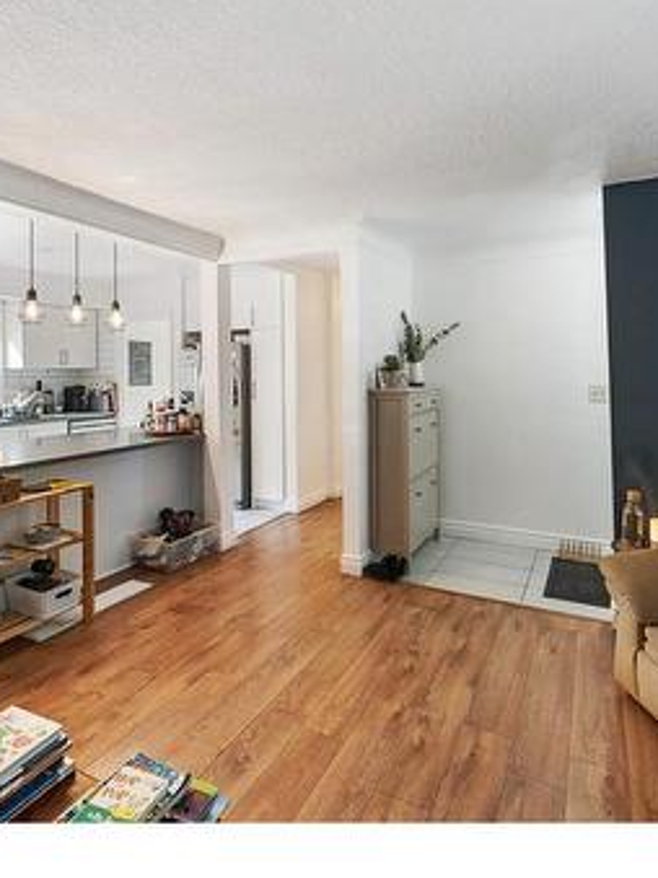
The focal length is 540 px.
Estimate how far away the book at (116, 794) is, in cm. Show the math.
Edge pixels: (57, 819), (188, 774)
Real size ≈ 28.9 cm
Size in pixels = √((188 − 57)² + (819 − 774)²) = 139 px
Depth = focal length × real size ÷ size in pixels = 540 × 28.9 ÷ 139 = 112.3 cm
